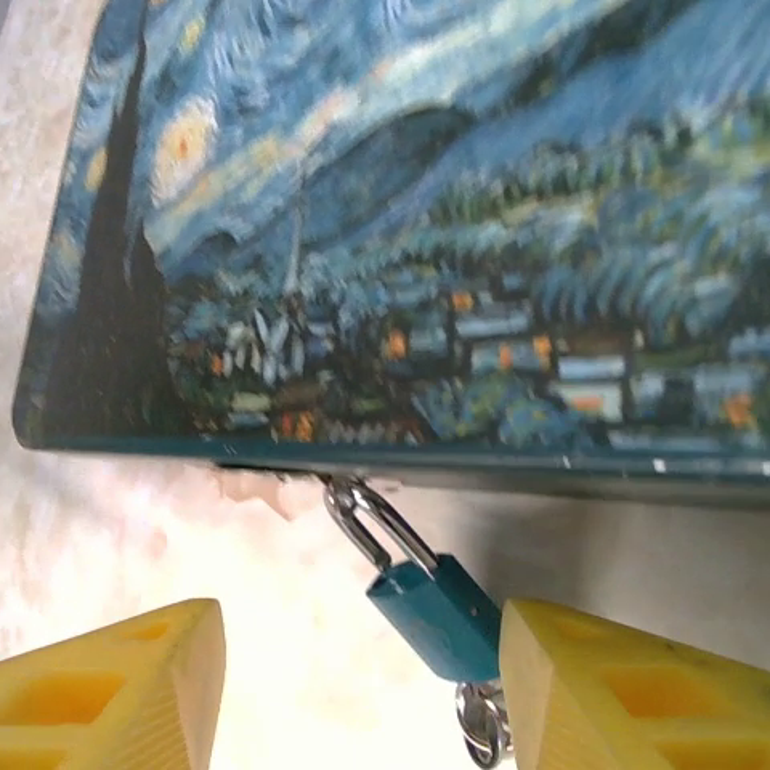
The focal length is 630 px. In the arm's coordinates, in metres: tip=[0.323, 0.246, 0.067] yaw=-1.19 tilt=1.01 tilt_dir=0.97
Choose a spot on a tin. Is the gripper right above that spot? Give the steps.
Tin: pixel (488, 241)
Spot straight below the gripper: (470, 625)
Offset right in the picture ≈ 0.036 m
Offset up in the picture ≈ 0.042 m
Picture right, in the arm's axes = (cos(yaw), sin(yaw)) = (cos(-1.19), sin(-1.19)) = (0.372, -0.928)
Picture up, in the arm's axes = (-sin(yaw), cos(yaw)) = (0.928, 0.372)
Move = offset right · picture right + offset up · picture up = 0.036 · (0.372, -0.928) + 0.042 · (0.928, 0.372) = (0.052, -0.018) m
New position = tip + move = (0.323, 0.246) + (0.052, -0.018) = (0.375, 0.228) m
Length of the move = √(0.052² + (-0.018)²) = 0.055 m
Lined up (within 0.02 m)? 0.055 ≥ 0.02, so no
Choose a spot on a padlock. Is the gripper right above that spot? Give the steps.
Padlock: pixel (432, 618)
Spot straight below the gripper: (470, 625)
Offset right in the picture ≈ -0.007 m
Offset up in the picture ≈ 0.001 m
Picture right, in the arm's axes = (cos(yaw), sin(yaw)) = (cos(-1.19), sin(-1.19)) = (0.372, -0.928)
Picture up, in the arm's axes = (-sin(yaw), cos(yaw)) = (0.928, 0.372)
Move = offset right · picture right + offset up · picture up = -0.007 · (0.372, -0.928) + 0.001 · (0.928, 0.372) = (-0.002, 0.007) m
New position = tip + move = (0.323, 0.246) + (-0.002, 0.007) = (0.321, 0.253) m
Length of the move = √((-0.002)² + 0.007²) = 0.007 m
Lined up (within 0.02 m)? 0.007 < 0.02, so yes
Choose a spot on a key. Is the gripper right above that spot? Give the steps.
Key: pixel (483, 727)
Spot straight below the gripper: (470, 625)
Offset right in the picture ≈ -0.015 m, ignoring height (the point only appears right of the landing spot because of the viewpoint)
Offset up in the picture ≈ -0.021 m
Picture right, in the arm's axes = (cos(yaw), sin(yaw)) = (cos(-1.19), sin(-1.19)) = (0.372, -0.928)
Picture up, in the arm's axes = (-sin(yaw), cos(yaw)) = (0.928, 0.372)
Move = offset right · picture right + offset up · picture up = -0.015 · (0.372, -0.928) + (-0.021) · (0.928, 0.372) = (-0.025, 0.006) m
New position = tip + move = (0.323, 0.246) + (-0.025, 0.006) = (0.298, 0.252) m
Length of the move = √((-0.025)² + 0.006²) = 0.026 m
Lined up (within 0.02 m)? 0.026 ≥ 0.02, so no
